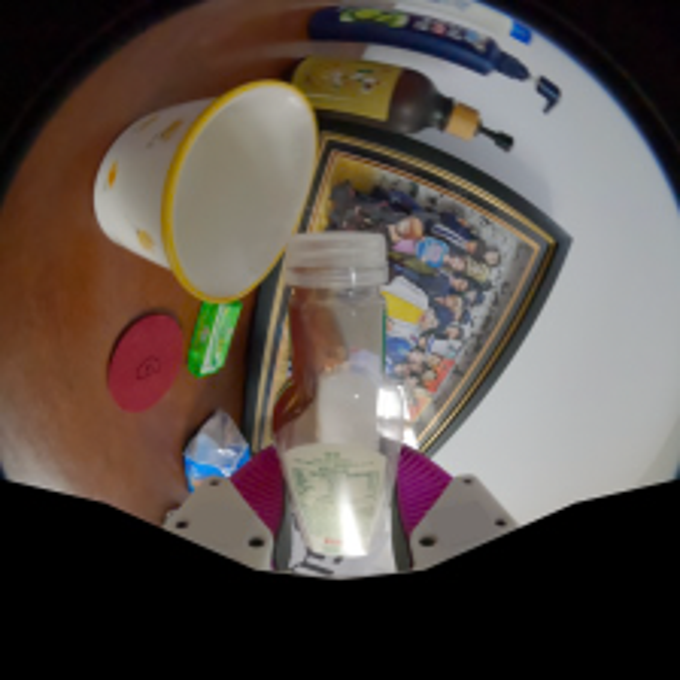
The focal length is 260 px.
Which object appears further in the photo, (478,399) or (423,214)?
(478,399)

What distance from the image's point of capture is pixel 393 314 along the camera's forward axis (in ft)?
1.039

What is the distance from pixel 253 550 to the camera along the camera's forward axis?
56 mm

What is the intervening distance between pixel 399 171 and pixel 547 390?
1.471ft

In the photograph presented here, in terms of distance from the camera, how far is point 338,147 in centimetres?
22.2

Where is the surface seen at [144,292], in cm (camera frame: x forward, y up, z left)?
(14.4, 3.2, 13.7)

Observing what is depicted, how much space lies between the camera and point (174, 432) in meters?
0.241

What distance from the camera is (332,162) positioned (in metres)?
0.235

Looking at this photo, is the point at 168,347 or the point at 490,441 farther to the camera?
the point at 490,441

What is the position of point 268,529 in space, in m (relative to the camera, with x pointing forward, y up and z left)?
(0.068, -0.063, 0.024)

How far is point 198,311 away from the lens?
220 mm

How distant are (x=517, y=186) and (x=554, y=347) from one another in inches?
10.50

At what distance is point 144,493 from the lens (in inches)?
7.51

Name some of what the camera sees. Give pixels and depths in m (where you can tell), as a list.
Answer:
- wooden counter (77, 320)
- yellow packet (390, 92)
- clear plastic bottle (332, 380)
- cream-coloured plastic cup (207, 177)
- small green packet (214, 335): 0.227 m
- crumpled blue-and-white wrapper (214, 456): 0.270 m

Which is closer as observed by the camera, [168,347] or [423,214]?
[168,347]

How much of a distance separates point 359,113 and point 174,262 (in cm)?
18.9

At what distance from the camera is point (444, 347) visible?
33.8 centimetres

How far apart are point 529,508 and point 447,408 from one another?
0.702 meters
